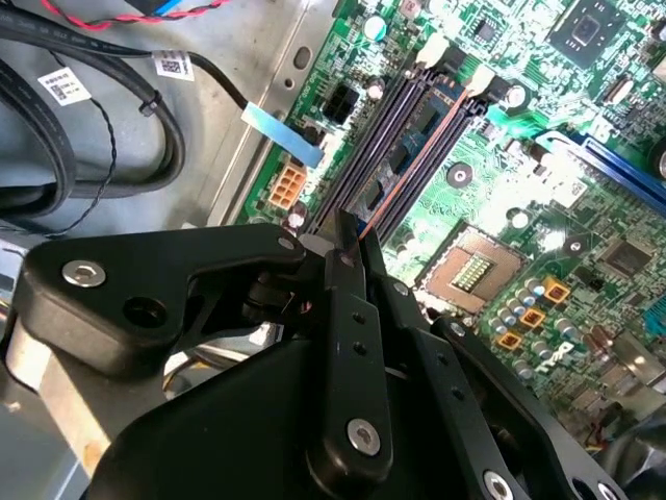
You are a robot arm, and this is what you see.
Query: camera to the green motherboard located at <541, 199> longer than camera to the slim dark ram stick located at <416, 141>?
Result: Yes
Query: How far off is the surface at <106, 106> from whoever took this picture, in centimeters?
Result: 18.2 centimeters
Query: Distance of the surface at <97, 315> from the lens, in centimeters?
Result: 6.2 centimeters
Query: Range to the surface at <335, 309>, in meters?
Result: 0.090 meters
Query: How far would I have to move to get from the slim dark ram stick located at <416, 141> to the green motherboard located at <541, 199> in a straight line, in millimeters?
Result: 79 millimeters
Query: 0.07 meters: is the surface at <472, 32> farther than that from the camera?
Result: Yes
